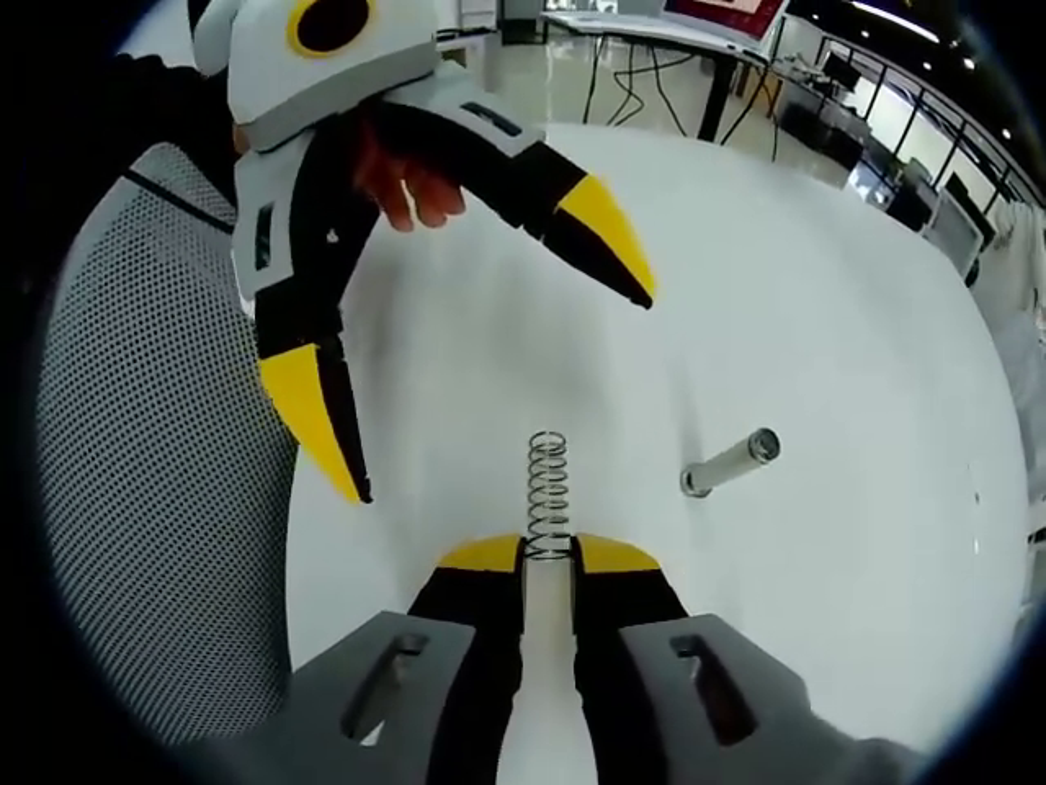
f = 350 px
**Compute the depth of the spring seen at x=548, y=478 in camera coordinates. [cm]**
14.7 centimetres

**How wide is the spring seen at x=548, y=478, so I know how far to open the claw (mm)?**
18 millimetres

